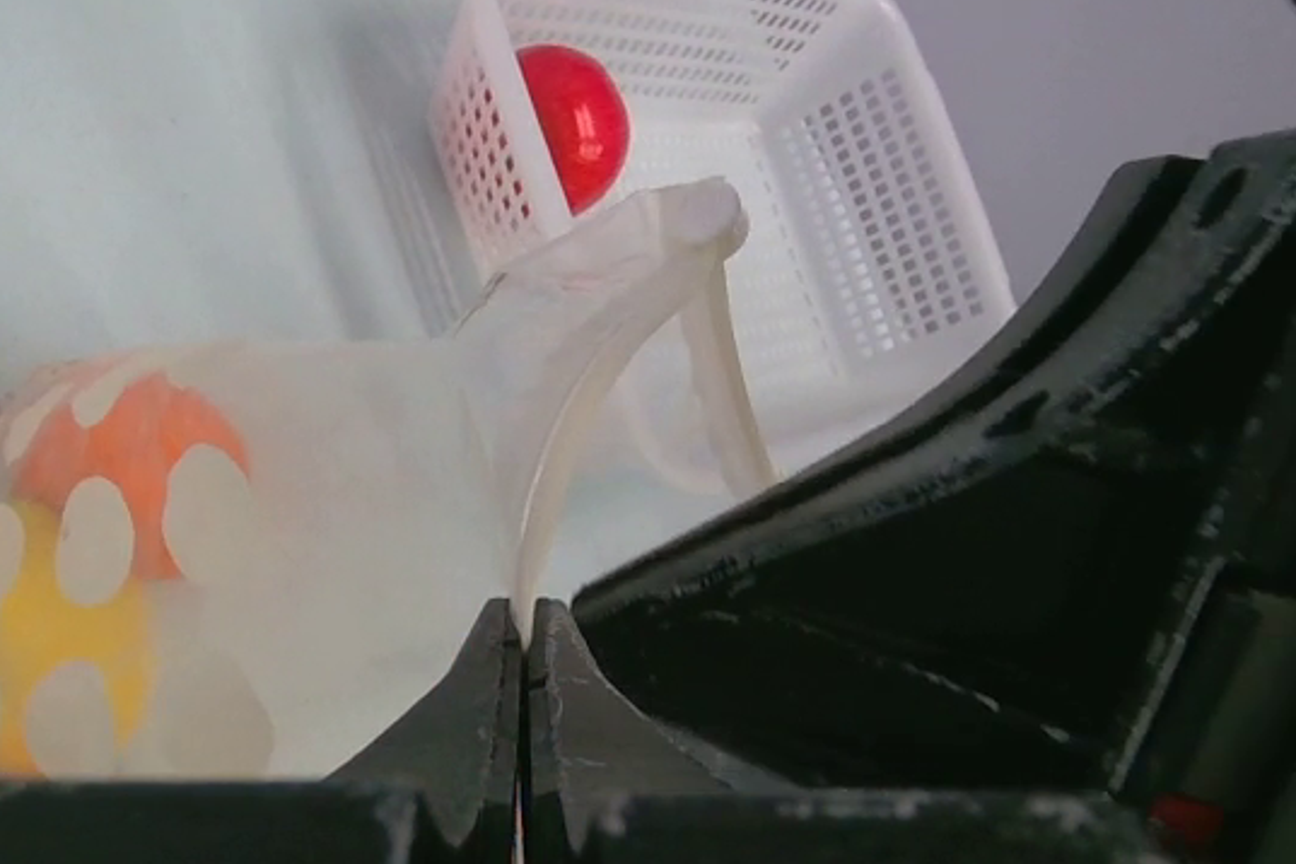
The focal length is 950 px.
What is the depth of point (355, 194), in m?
0.434
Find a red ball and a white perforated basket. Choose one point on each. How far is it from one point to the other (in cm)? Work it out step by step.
Red ball: pixel (580, 104), depth ≈ 43.5 cm
White perforated basket: pixel (766, 68), depth ≈ 59.0 cm
Gap in the image plane ≈ 15.3 cm
Depth gap = 59.0 − 43.5 = 15.5 cm
Straight-line distance = √(gap in the image plane² + depth gap²) = √(15.3² + 15.5²) = 21.8 cm
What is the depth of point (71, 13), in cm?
37.4
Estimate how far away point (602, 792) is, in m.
0.077
